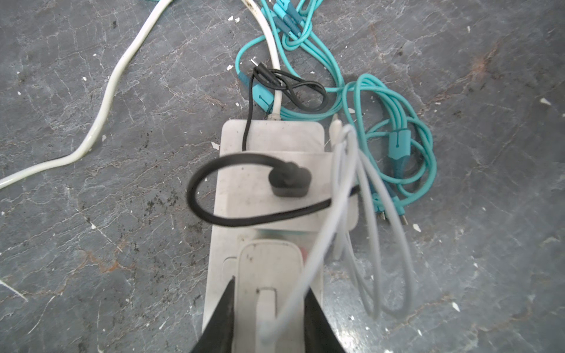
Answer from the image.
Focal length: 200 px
In the comparison between pixel <362, 288> and pixel <415, 60>, the closer to the camera is pixel <362, 288>.
Between pixel <415, 60> and pixel <362, 288>, the distance is 19 cm.
From where the picture was taken, pixel <230, 110> is about 19 cm away.
Pixel <326, 260> has a depth from the camera of 16 cm.
The image puts pixel <105, 333> at a depth of 16 cm.
Pixel <391, 127> is at a depth of 17 cm.
Pixel <177, 188> appears at a camera distance of 18 cm.
